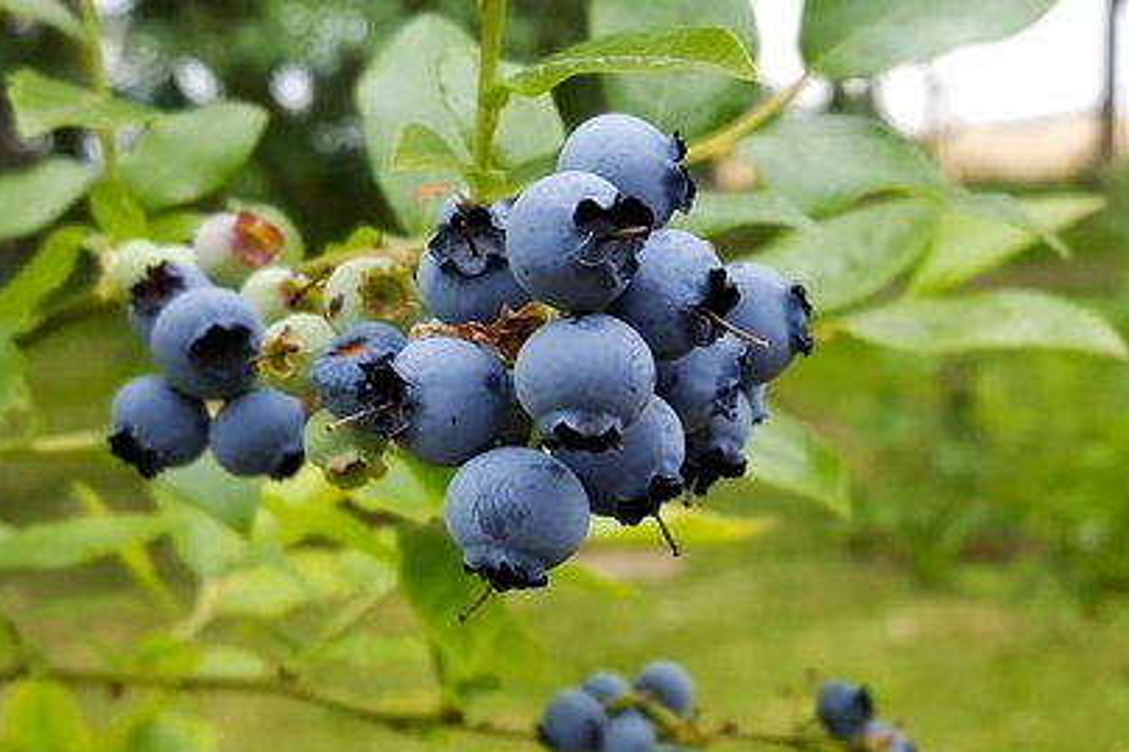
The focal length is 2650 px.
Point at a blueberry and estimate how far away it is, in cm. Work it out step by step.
Position in the image: (515, 515)
Edge pixels: (445, 493), (585, 535)
Size in the image = sqrt((585 - 445)**2 + (535 - 493)**2) = 146 px
Physical size ~ 1.3 cm
Distance = focal length * physical size / size in the image = 2650 * 1.3 / 146 = 23.6 cm
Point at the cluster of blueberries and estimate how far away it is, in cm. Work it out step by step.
Position in the image: (490, 362)
Edge pixels: (121, 389), (809, 334)
Size in the image = sqrt((809 - 121)**2 + (389 - 334)**2) = 690 px
Physical size ~ 6.3 cm
Distance = focal length * physical size / size in the image = 2650 * 6.3 / 690 = 24.2 cm
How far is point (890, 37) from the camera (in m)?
0.329
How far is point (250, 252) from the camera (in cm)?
30.6
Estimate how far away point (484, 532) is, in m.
0.238
